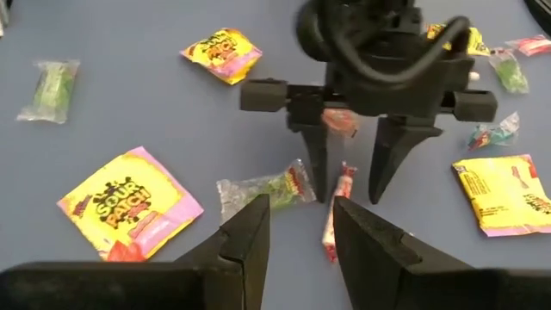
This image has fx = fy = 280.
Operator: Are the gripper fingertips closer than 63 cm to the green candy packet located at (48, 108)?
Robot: Yes.
